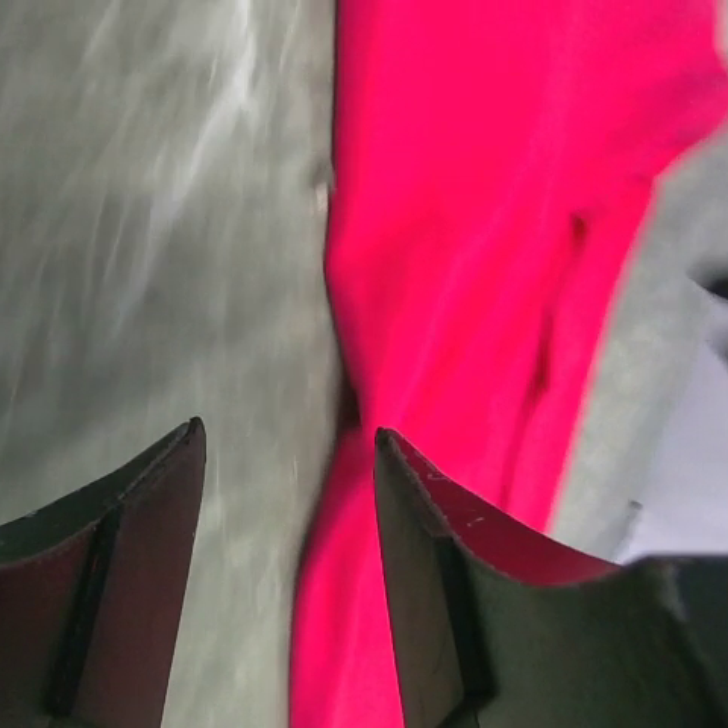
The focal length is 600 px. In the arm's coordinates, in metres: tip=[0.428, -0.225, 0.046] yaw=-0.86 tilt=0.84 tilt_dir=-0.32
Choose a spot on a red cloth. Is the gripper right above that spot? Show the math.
Red cloth: at (507, 132)
Going straight down, the gripper lands at: (208, 386)
Gap right in the picture ≈ 0.130 m
Gap up in the picture ≈ 0.061 m
Picture right, in the arm's axes = (cos(yaw), sin(yaw)) = (cos(-0.86), sin(-0.86)) = (0.652, -0.758)
Picture up, in the arm's axes = (-sin(yaw), cos(yaw)) = (0.758, 0.652)
Move = gap right · picture right + gap up · picture up = 0.130 · (0.652, -0.758) + 0.061 · (0.758, 0.652) = (0.131, -0.059) m
Goal = tip + move = (0.428, -0.225) + (0.131, -0.059) = (0.559, -0.284) m
Distance to move = √(0.131² + (-0.059)²) = 0.144 m
Lined up (within 0.02 m)? 0.144 ≥ 0.02, so no
